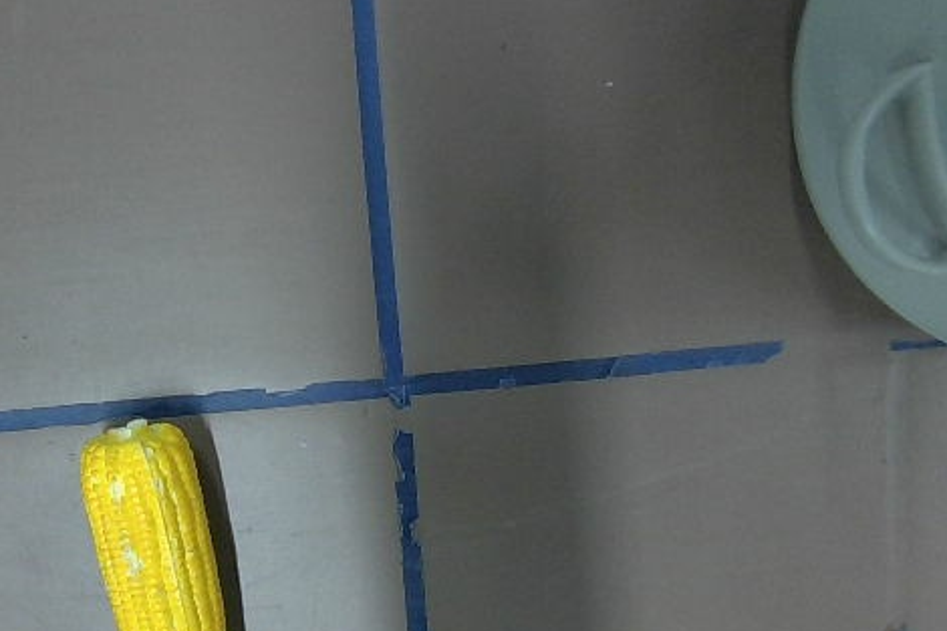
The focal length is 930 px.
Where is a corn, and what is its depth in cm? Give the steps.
Position in the image: (144, 500)
Edges: (117, 622), (219, 599)
Apparent size = √((219 − 117)² + (622 − 599)²) = 105 px
Real size ≈ 4.7 cm
Depth = focal length × real size / apparent size = 930 × 4.7 / 105 = 41.6 cm
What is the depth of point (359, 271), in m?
0.441
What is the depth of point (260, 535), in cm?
46.1
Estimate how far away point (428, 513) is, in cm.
45.8
